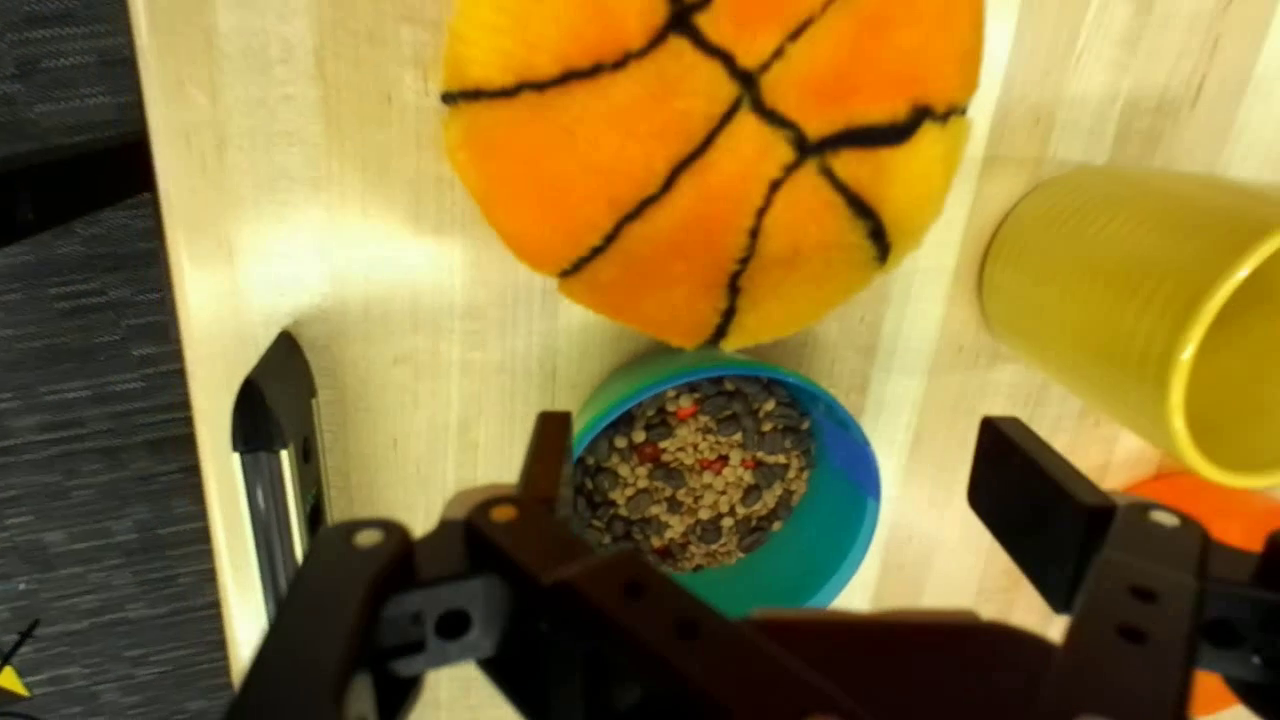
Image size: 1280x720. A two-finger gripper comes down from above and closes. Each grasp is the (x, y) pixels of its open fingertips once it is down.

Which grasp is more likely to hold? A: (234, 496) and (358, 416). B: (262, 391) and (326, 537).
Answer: A

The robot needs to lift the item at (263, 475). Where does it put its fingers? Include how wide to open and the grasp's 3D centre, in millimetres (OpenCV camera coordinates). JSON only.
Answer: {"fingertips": [[208, 480], [378, 418]], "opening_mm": 66, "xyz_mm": [-128, 32, 268]}

